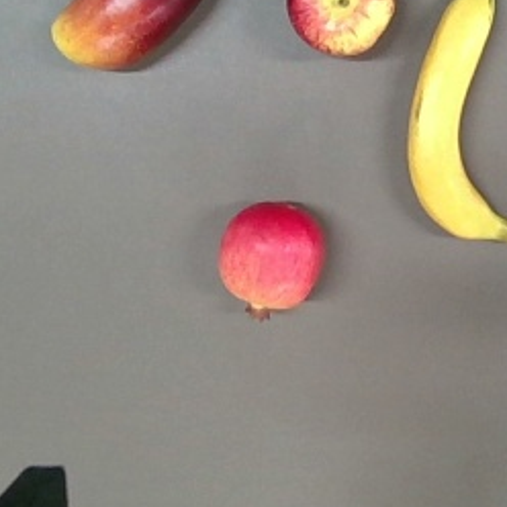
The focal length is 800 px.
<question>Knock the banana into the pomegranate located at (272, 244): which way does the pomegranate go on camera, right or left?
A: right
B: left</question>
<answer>B</answer>
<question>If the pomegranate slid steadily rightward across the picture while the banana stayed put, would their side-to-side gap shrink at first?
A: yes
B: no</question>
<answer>A</answer>
